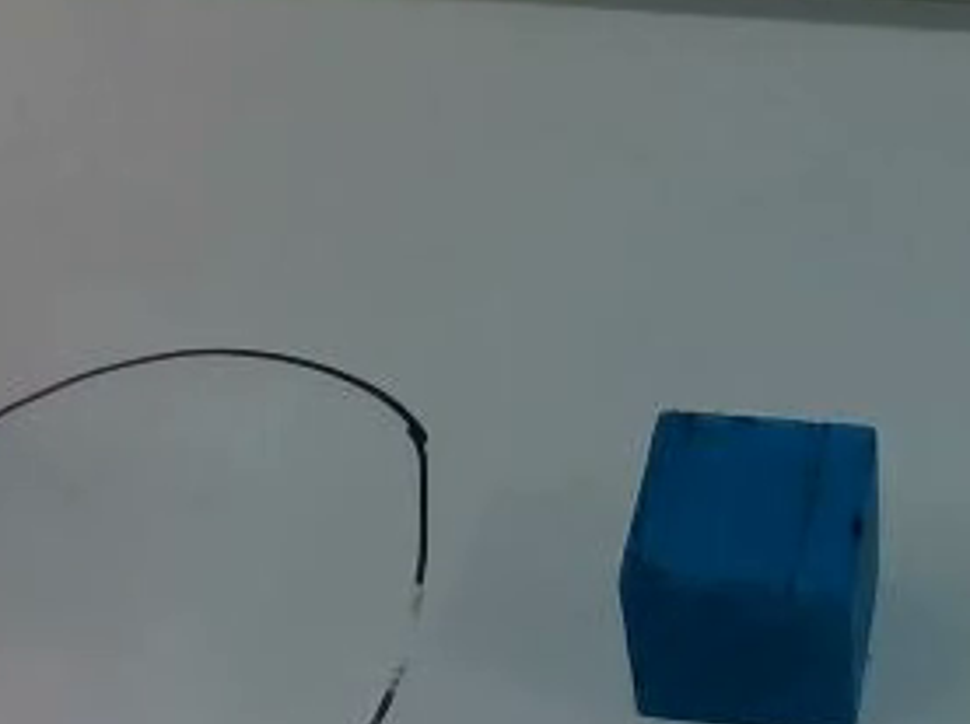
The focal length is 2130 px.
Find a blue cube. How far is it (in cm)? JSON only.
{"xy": [758, 571], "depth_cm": 43.5}
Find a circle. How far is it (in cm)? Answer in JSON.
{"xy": [127, 603], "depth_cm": 50.5}
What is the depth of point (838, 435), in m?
0.459
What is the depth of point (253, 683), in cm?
48.7
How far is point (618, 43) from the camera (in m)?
0.643
